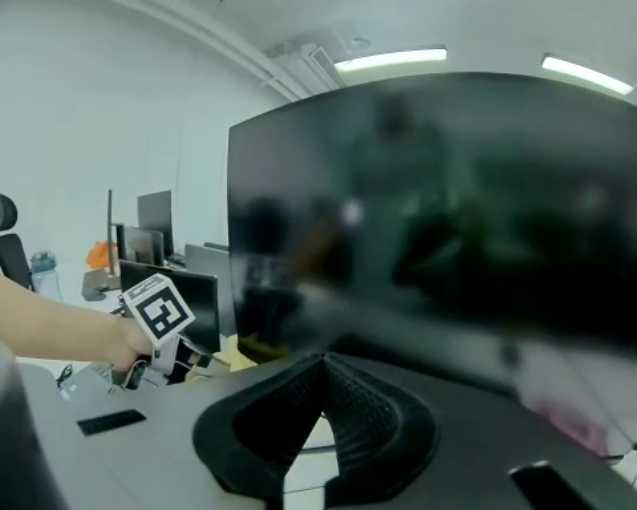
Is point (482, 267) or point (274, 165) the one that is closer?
point (482, 267)

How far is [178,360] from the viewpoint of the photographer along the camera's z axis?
0.239 m

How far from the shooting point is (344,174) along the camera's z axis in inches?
6.95

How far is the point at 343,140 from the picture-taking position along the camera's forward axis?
0.170 metres

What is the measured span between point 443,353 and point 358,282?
0.108 meters

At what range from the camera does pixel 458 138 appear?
0.386 ft

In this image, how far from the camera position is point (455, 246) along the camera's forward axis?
13.9cm

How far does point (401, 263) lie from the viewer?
166 millimetres

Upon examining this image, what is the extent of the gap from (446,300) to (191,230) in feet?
7.496

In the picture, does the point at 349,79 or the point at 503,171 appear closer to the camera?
the point at 503,171

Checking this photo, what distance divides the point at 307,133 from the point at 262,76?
2665 mm

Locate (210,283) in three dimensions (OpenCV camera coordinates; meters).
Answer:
(-0.211, 0.056, 0.367)

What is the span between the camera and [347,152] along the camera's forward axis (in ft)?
0.559

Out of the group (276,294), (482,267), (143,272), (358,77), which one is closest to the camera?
(482,267)

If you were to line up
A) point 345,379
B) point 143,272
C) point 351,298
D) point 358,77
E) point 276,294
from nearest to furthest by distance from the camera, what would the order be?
1. point 345,379
2. point 351,298
3. point 276,294
4. point 143,272
5. point 358,77

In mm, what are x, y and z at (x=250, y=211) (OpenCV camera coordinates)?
(-89, -56, 251)

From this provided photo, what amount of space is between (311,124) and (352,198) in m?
0.090

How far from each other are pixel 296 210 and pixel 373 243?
9.1 centimetres

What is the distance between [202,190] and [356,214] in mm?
2253

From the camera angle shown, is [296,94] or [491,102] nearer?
[491,102]

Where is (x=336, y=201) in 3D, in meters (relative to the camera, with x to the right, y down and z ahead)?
(0.017, -0.051, 0.186)

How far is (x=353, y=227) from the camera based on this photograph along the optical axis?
183mm

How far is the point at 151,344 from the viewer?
19.8cm
